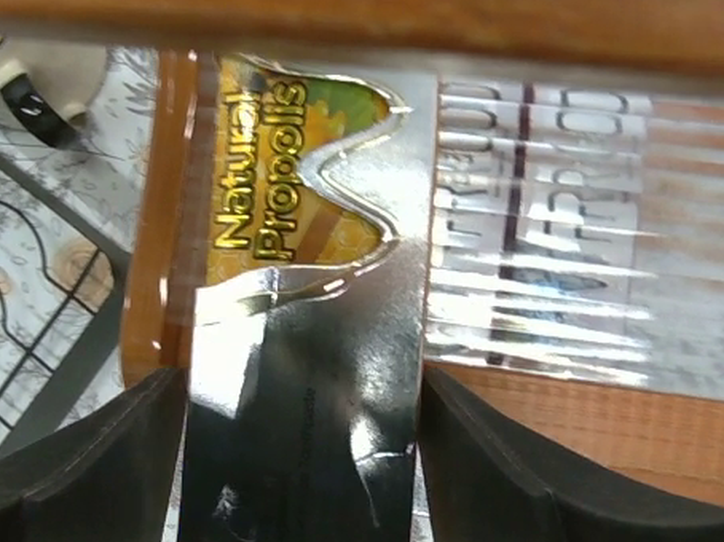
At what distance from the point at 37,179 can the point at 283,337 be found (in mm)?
252

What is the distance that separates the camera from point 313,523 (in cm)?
11.5

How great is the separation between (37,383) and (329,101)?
0.818 feet

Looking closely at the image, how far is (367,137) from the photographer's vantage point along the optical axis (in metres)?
0.122

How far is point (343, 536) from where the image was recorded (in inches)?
4.55

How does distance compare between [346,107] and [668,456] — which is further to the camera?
[668,456]

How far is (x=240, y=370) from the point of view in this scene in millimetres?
117

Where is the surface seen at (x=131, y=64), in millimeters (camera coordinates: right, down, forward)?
(-124, -111, 330)

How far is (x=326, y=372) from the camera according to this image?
0.387 ft

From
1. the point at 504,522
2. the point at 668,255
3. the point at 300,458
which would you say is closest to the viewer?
the point at 504,522

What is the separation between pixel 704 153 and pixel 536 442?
241 mm

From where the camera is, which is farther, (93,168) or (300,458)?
(93,168)

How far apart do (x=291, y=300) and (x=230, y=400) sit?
22mm

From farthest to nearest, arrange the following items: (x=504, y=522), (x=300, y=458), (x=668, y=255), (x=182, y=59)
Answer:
(x=668, y=255)
(x=182, y=59)
(x=300, y=458)
(x=504, y=522)

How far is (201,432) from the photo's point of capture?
0.116 metres

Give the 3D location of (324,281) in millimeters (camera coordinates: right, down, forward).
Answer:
(-7, 2, 119)

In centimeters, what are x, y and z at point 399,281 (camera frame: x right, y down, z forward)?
(0.7, 0.2, 12.2)

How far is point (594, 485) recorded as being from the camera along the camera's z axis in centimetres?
8.0

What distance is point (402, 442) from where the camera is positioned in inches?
4.63

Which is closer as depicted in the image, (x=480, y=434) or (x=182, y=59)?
(x=480, y=434)

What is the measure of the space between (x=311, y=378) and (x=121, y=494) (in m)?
0.039

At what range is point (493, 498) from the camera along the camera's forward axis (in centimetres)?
9.0

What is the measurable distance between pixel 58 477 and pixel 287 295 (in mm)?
53
